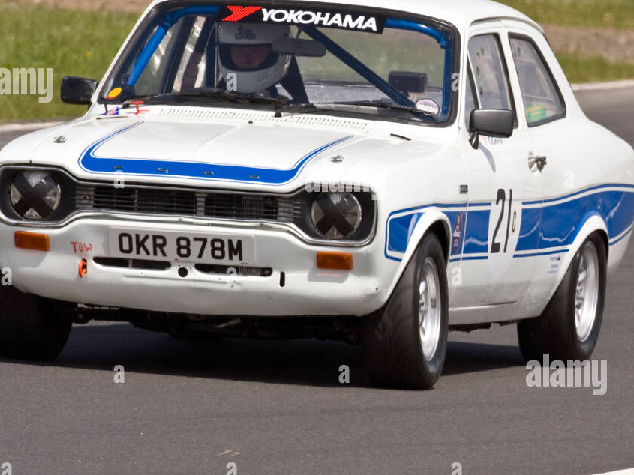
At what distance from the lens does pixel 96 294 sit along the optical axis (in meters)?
8.66

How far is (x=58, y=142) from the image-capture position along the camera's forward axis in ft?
29.0

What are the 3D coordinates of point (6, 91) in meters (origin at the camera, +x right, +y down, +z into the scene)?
(-3.43, -1.62, 22.70)

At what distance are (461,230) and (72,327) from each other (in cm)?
269

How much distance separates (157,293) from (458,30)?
2.17 m

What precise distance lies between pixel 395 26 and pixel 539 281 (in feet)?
4.69

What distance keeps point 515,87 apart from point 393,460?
10.4 feet

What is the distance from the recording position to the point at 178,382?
8938 millimetres

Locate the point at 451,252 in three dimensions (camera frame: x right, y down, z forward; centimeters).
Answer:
(60, 7, 909)

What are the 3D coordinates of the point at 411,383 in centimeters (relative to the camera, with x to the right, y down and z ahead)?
(41, 63, 886)

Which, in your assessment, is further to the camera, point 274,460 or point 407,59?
point 407,59

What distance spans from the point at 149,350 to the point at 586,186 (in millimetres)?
2347

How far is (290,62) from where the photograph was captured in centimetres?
973

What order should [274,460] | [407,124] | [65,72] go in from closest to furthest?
[274,460] < [407,124] < [65,72]

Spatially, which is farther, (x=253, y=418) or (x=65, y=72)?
(x=65, y=72)

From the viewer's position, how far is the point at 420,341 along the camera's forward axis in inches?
344

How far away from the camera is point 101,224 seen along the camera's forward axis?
8.57 meters

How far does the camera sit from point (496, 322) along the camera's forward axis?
9783 millimetres

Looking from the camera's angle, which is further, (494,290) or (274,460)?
(494,290)

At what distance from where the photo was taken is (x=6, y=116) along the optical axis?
69.0 ft

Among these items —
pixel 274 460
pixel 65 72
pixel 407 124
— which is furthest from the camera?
pixel 65 72

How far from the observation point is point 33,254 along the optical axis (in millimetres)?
8714

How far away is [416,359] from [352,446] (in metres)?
1.11
